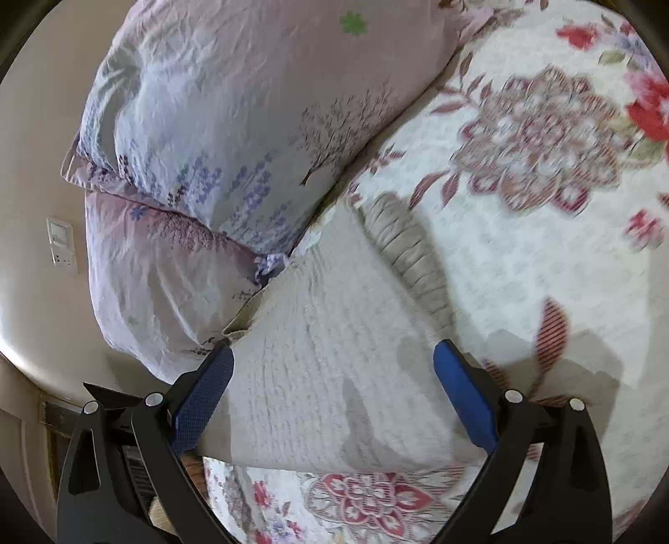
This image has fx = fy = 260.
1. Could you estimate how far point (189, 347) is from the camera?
41.4 centimeters.
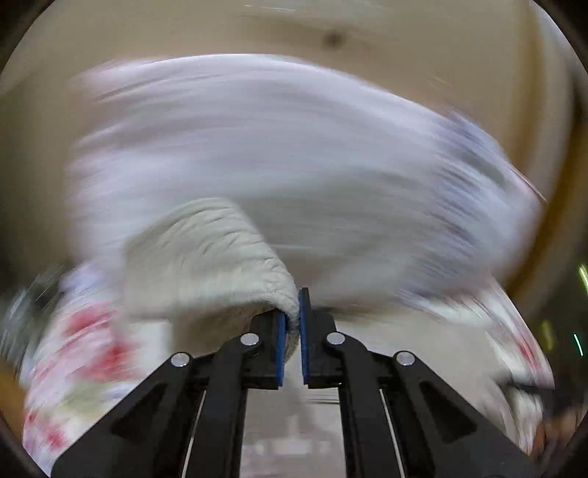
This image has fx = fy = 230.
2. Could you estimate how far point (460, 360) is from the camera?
29.7 centimeters.
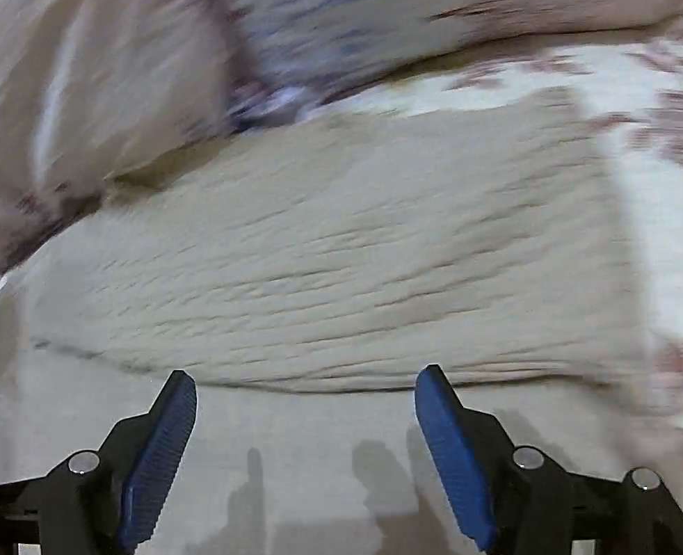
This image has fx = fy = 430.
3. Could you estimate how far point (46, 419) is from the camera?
24.6 centimeters.
